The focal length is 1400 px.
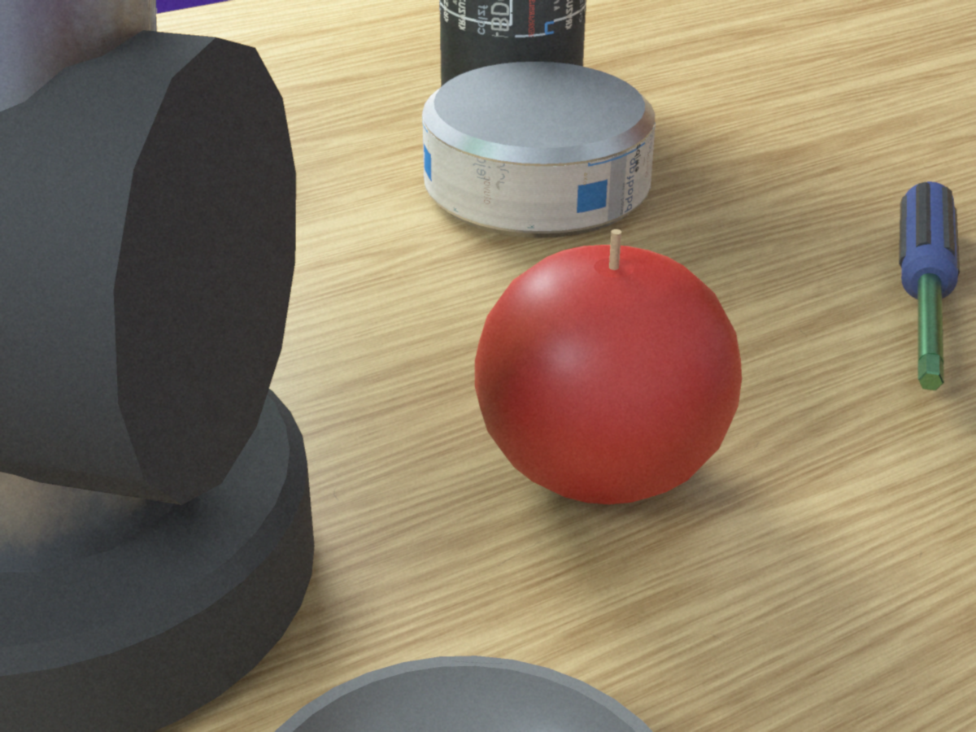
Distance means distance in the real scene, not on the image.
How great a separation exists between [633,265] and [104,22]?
14.7 cm

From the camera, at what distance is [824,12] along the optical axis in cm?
68.9

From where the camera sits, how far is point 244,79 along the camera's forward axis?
289mm

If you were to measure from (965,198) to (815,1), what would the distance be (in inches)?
8.41

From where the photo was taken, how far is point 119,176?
24.5cm

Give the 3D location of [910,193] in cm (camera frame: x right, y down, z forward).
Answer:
(15.0, -6.1, 49.7)

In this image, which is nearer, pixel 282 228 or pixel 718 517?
pixel 282 228

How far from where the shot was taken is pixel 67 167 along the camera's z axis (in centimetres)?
24.7

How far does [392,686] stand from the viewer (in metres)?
0.298

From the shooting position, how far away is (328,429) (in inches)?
15.92

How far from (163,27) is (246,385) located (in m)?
0.403

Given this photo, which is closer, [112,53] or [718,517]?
[112,53]

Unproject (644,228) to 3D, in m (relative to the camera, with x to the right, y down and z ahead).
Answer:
(0.056, -0.049, 0.505)

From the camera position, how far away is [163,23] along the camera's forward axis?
671 mm

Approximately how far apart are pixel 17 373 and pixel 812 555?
205mm

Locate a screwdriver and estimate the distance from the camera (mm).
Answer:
(929, 268), 454 mm

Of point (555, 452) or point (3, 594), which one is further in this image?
point (555, 452)

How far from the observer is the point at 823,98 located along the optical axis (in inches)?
23.71
